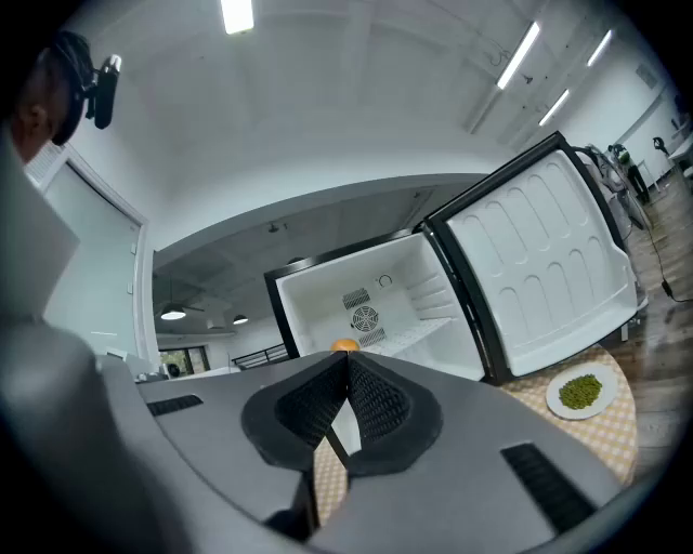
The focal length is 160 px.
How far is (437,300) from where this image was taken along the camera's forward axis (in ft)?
1.386

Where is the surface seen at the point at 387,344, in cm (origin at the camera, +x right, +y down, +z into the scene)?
(11.3, 20.9, 45.0)

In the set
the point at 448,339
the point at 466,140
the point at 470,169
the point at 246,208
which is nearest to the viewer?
the point at 448,339

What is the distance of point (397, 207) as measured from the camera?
11.875ft

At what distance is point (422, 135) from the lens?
2010 millimetres

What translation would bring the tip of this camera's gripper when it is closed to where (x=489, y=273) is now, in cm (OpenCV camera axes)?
(31.8, -5.3, 18.7)

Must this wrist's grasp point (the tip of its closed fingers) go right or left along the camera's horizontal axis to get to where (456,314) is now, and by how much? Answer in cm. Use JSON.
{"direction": "right", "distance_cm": 28.5}

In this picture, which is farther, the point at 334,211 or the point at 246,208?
the point at 334,211

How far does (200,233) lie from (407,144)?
104.73 inches

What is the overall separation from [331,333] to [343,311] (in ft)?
0.276

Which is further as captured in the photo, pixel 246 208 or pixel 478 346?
pixel 246 208

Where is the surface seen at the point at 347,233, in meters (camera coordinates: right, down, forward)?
(-0.034, -0.931, 3.730)

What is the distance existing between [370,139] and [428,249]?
7.093ft

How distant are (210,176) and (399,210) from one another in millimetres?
3712

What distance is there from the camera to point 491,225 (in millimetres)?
283

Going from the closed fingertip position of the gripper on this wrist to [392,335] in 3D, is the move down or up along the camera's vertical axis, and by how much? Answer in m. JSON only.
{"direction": "down", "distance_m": 0.160}

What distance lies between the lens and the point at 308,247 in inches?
142.58

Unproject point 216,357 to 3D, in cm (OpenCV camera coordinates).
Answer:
(-436.7, 279.0, 416.9)

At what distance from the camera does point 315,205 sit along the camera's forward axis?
1.508 m

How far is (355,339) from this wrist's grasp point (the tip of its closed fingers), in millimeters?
441

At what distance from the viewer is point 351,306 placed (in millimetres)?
543

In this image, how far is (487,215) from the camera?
0.285 m

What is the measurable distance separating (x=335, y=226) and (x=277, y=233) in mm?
1205

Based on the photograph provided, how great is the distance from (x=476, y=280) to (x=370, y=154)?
1.941m

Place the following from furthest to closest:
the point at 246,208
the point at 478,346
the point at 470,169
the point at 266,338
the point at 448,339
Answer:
the point at 266,338, the point at 470,169, the point at 246,208, the point at 448,339, the point at 478,346

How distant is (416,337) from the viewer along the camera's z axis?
0.384 meters

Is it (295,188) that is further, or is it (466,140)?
(466,140)
